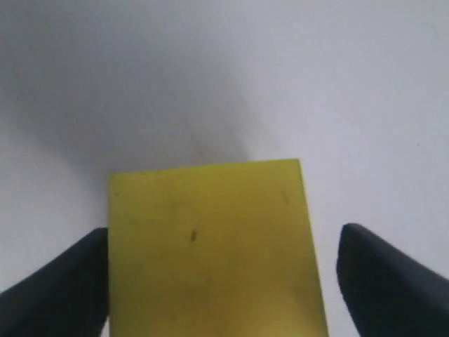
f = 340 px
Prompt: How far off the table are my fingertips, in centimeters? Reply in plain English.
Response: I'd estimate 4.0 centimetres.

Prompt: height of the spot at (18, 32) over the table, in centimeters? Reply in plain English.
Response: Its height is 0.0 centimetres.

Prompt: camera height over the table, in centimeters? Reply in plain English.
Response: The camera is at 16.5 centimetres.

